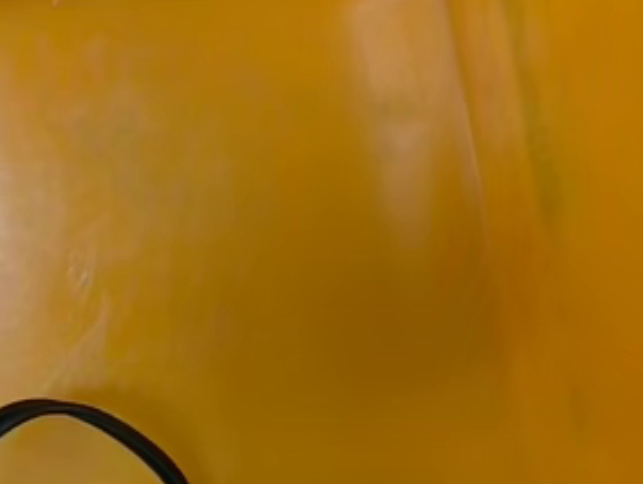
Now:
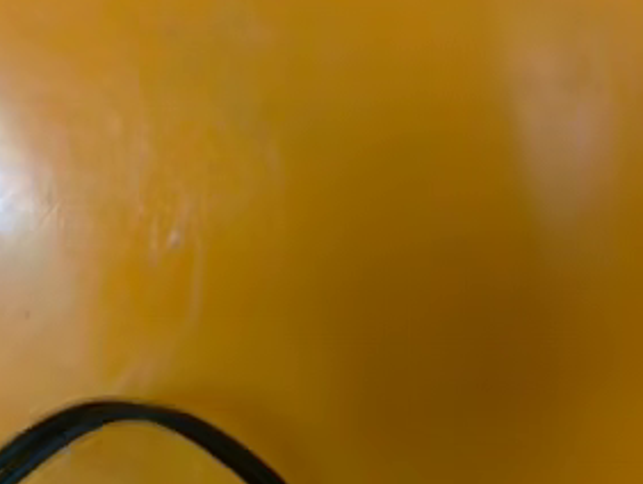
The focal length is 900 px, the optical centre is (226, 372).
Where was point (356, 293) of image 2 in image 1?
[222, 316]
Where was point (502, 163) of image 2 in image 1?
[328, 218]
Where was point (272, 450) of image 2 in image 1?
[162, 433]
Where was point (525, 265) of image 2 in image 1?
[347, 293]
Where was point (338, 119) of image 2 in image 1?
[205, 188]
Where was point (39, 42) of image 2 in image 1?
out of view
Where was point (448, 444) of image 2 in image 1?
[293, 425]
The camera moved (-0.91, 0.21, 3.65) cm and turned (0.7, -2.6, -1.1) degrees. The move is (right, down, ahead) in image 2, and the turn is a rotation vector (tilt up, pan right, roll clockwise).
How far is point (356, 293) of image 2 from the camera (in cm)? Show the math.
Match in image 1: (222, 316)
Lens distortion: small
Corrected for the turn = (222, 316) rotated by (-0.7, 2.6, 1.1) degrees = (264, 327)
Shift in x = 264 - 356 = -92 px
Pixels from centre = 264 - 226 = 38 px
Depth = (focal length * move right - pixels from centre * move ahead) / shift = (900 * (-0.91) - 38 * 3.65) / (-92) = (-819 - 138.7) / (-92) = -957.7 / (-92) = 10.4 cm
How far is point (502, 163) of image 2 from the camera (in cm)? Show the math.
Match in image 1: (328, 218)
Lens distortion: small
Corrected for the turn = (328, 218) rotated by (-0.7, 2.6, 1.1) degrees = (372, 231)
Shift in x = 372 - 502 = -130 px
Pixels from centre = 372 - 226 = 146 px
Depth = (focal length * move right - pixels from centre * move ahead) / shift = (900 * (-0.91) - 146 * 3.65) / (-130) = (-819 - 532.9) / (-130) = -1351.9 / (-130) = 10.4 cm
